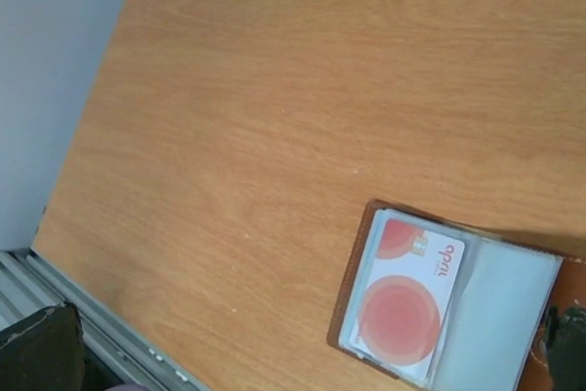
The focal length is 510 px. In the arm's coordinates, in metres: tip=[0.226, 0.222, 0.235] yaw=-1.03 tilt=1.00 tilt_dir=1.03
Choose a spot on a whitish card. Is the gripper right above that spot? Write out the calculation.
Whitish card: pixel (405, 294)
Spot straight below the gripper: (568, 350)
Error right in the picture ~ -0.085 m
Error up in the picture ~ 0.033 m
Picture right, in the arm's axes = (cos(yaw), sin(yaw)) = (cos(-1.03), sin(-1.03)) = (0.515, -0.857)
Picture up, in the arm's axes = (-sin(yaw), cos(yaw)) = (0.857, 0.515)
Move = error right * picture right + error up * picture up = -0.085 * (0.515, -0.857) + 0.033 * (0.857, 0.515) = (-0.015, 0.090) m
Goal = tip + move = (0.226, 0.222) + (-0.015, 0.090) = (0.211, 0.312) m
Distance to move = sqrt((-0.015)**2 + 0.090**2) = 0.091 m
Lined up (within 0.02 m)? 0.091 >= 0.02, so no
